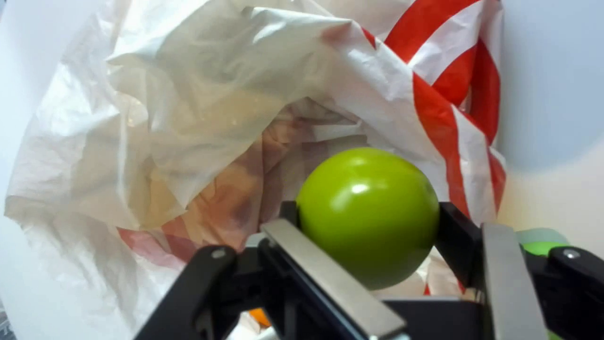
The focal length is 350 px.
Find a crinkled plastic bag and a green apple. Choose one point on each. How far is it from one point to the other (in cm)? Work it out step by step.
Crinkled plastic bag: pixel (213, 92), depth: about 21.2 cm
Green apple: pixel (368, 201), depth: about 13.3 cm
Offset in the image plane: about 10.0 cm
Depth offset = 21.2 - 13.3 = 7.9 cm
Total distance = sqrt(offset in the image plane^2 + depth offset^2) = sqrt(10.0^2 + 7.9^2) = 12.7 cm
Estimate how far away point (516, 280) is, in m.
0.092
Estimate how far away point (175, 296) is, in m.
0.088
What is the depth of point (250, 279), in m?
0.111
